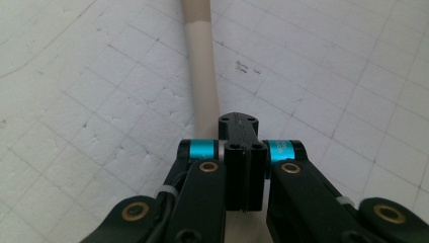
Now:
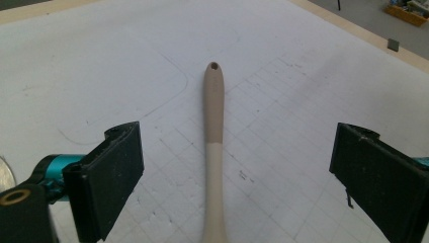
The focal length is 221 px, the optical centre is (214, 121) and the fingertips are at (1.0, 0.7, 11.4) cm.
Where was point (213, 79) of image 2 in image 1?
out of view
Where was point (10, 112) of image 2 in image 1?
out of view
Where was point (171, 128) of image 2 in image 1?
[121, 24]
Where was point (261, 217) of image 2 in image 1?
[279, 118]
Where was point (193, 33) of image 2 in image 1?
out of view
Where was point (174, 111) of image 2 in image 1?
[121, 0]
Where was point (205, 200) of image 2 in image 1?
[193, 113]
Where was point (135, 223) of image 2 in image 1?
[97, 166]
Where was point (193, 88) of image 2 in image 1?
out of view
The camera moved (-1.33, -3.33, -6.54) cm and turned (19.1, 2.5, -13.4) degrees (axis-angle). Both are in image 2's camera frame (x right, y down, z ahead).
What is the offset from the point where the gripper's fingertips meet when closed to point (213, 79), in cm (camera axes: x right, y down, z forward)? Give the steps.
Same point in image 1: out of view, so can't triangulate
Depth ~ 24.9 cm
Right of the camera = (x - centre x) * depth / focal length = (213 - 214) * 24.9 / 221 = -0.1 cm
Down from the camera = (y - centre y) * depth / focal length = (79 - 121) * 24.9 / 221 = -4.7 cm
From the fingertips = (right, down, depth) - fingertips = (-0.1, -4.7, 24.9) - (1.0, 0.7, 11.4) = (-1.1, -5.4, 13.5) cm
Would closing now pinch that exact spot? no
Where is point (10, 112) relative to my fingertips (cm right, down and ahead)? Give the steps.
Same point in image 1: out of view, so can't triangulate
Depth ~ 20.3 cm
Right of the camera ~ -19.0 cm
Down from the camera ~ -0.8 cm
From the fingertips = (right, down, depth) - fingertips = (-19.0, -0.8, 20.3) - (1.0, 0.7, 11.4) = (-20.0, -1.5, 8.9) cm
Would closing now pinch that exact spot? no
